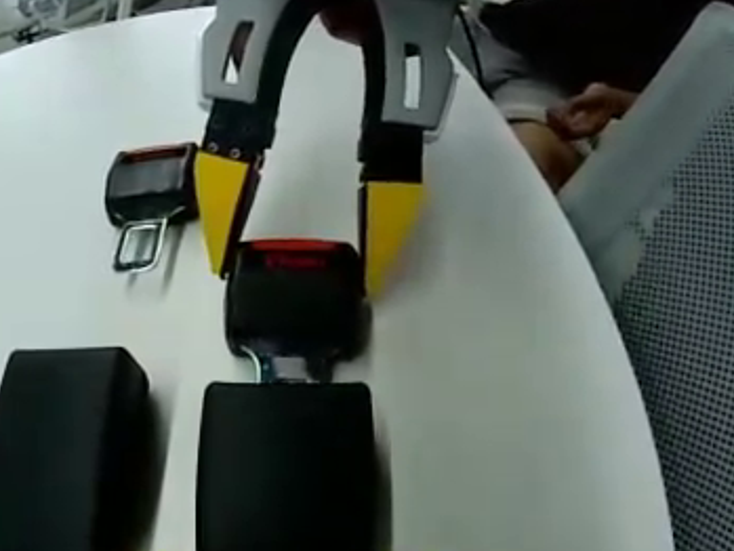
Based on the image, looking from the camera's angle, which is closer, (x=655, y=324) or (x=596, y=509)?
(x=596, y=509)

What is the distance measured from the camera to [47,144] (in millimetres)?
263

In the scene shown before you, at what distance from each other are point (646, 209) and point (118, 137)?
0.342m

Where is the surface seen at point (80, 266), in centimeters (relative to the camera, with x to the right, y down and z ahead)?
(-13.8, -0.9, 18.6)

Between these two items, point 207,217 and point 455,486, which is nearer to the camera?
point 455,486

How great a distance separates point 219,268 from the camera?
0.586ft

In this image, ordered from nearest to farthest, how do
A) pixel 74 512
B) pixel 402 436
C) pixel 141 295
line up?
pixel 74 512
pixel 402 436
pixel 141 295

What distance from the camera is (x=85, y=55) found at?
40.9cm

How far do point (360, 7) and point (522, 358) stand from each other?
0.165 meters

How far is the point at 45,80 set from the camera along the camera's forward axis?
36.0cm

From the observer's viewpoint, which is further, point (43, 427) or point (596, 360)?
point (596, 360)

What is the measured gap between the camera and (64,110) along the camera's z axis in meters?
0.302

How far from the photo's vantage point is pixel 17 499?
0.089m

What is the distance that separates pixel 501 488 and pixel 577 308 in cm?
10.5

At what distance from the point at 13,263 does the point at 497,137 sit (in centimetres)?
32.3

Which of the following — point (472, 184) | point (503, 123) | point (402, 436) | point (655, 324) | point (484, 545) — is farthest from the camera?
point (503, 123)

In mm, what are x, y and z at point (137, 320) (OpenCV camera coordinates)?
(-96, 17, 169)

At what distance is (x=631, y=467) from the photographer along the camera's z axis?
0.506 feet

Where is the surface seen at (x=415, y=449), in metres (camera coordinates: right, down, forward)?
(0.019, 0.061, 0.150)

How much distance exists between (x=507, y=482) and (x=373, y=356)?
7.2 centimetres

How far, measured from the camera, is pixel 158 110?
0.295 meters

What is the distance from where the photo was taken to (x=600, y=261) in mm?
254

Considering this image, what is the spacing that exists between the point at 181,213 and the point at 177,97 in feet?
0.534
